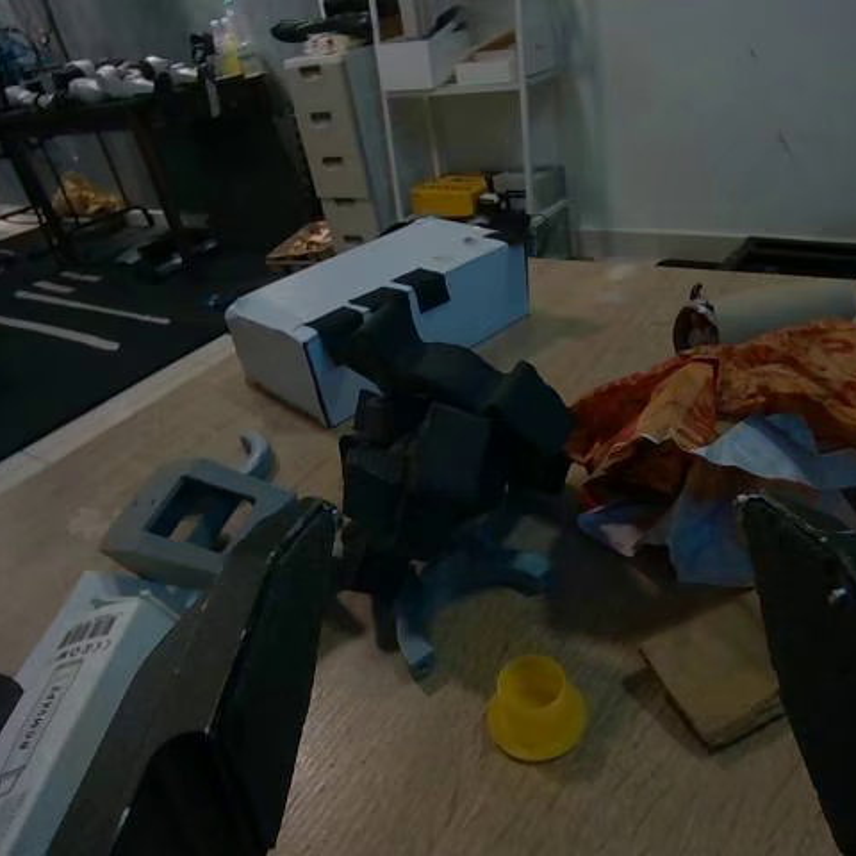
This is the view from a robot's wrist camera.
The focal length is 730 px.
How much jaw opening does the yellow cap require? -> about 3.2 cm
The crumpled orange wrapper is how far from the yellow cap? -> about 12.7 cm
